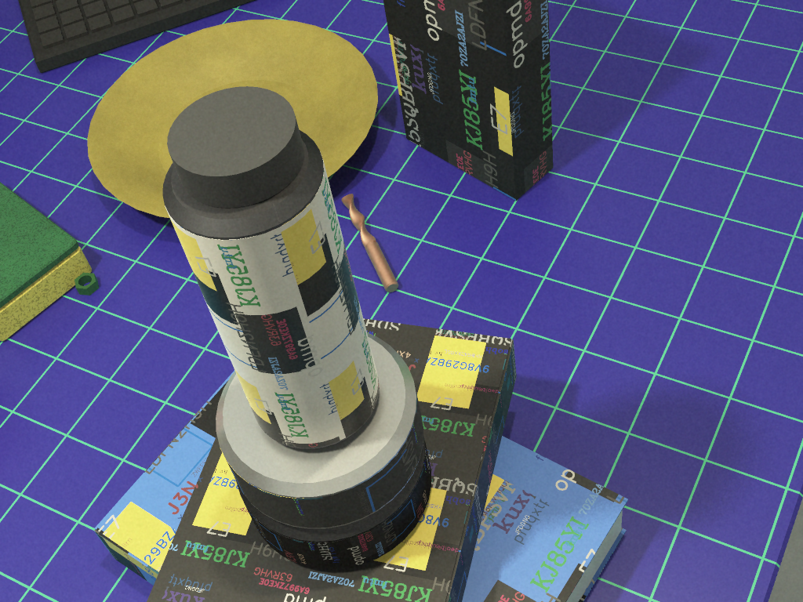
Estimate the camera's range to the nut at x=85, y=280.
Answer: 70.0 cm, roughly.
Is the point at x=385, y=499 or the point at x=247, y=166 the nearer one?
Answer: The point at x=247, y=166.
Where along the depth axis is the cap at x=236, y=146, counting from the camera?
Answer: The depth is 33.8 cm.
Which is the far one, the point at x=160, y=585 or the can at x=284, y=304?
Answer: The farther one is the point at x=160, y=585.
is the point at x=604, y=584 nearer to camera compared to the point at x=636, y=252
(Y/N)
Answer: Y
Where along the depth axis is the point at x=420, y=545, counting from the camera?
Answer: Depth: 48.5 cm.
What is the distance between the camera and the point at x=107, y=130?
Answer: That's 76.2 cm.
